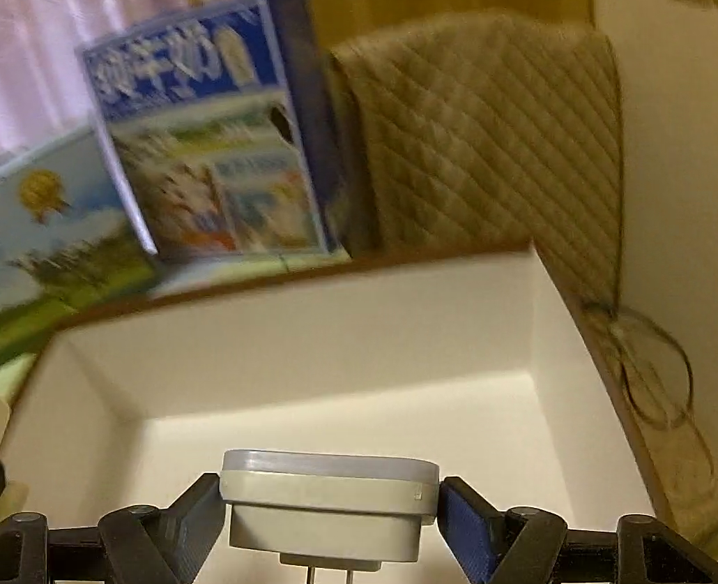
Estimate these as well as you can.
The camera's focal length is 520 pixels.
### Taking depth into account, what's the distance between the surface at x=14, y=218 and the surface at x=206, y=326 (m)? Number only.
0.281

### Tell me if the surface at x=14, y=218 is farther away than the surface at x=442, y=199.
No

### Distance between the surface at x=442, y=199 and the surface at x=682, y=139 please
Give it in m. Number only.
0.356

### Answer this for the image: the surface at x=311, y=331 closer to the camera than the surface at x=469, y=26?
Yes

